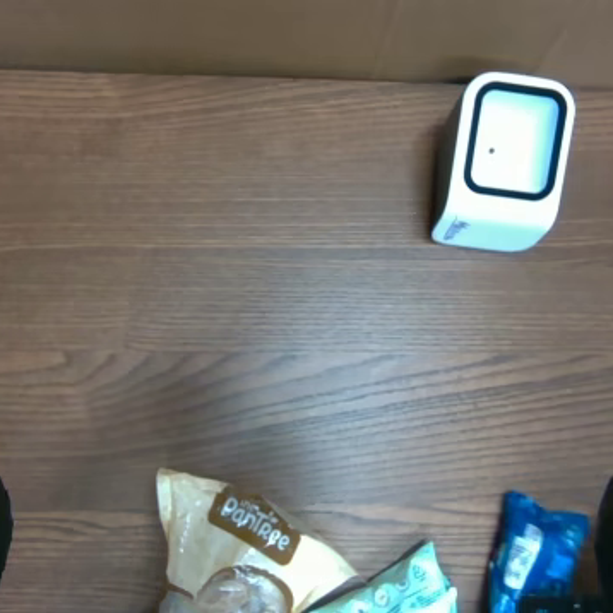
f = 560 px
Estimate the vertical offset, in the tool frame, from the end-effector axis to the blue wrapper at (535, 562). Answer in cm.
down by 28.5
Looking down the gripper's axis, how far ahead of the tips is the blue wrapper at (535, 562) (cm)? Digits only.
22.3
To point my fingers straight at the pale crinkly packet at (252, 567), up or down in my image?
down
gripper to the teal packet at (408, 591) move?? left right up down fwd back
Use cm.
right by 8.2, down by 28.9 and forward by 20.1
